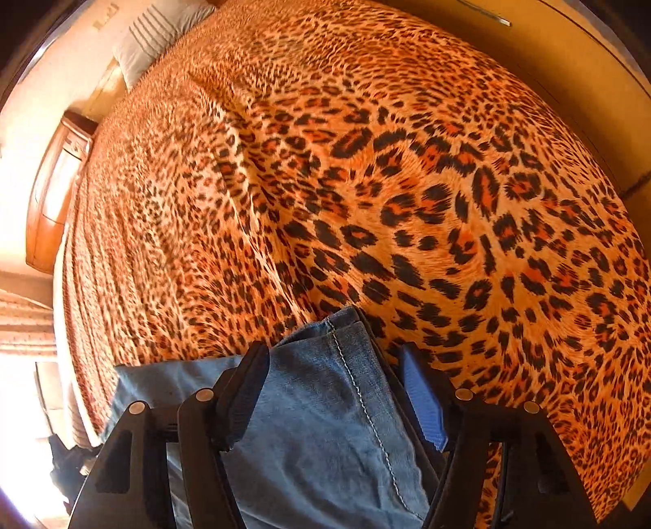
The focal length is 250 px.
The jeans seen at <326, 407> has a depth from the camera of 4.9 inches.
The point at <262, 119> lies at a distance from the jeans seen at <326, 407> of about 8.8 inches.
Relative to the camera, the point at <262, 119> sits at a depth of 7.1 inches.
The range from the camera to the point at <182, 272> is 7.7 inches.
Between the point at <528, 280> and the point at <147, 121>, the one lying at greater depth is the point at <147, 121>.
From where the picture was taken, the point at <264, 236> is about 6.3 inches away.
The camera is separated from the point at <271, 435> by 5.3 inches.
